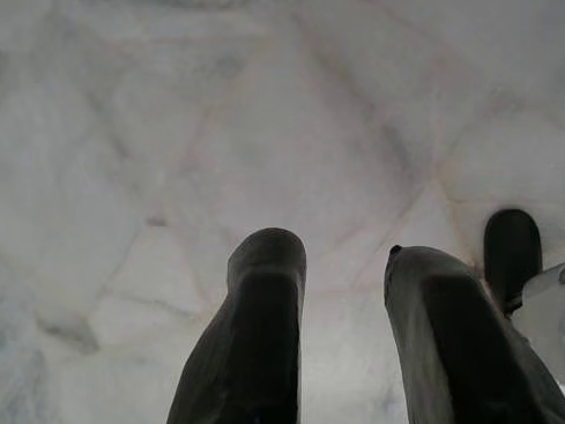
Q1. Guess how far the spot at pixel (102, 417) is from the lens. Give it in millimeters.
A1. 781 millimeters.

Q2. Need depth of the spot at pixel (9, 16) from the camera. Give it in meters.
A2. 0.814 meters.

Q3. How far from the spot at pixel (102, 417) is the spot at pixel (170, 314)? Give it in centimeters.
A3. 21.6 centimeters.

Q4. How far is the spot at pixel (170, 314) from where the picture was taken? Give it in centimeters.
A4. 74.1 centimeters.

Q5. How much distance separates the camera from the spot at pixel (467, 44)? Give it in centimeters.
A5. 61.8 centimeters.

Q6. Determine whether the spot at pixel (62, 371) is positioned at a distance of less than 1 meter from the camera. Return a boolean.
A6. True

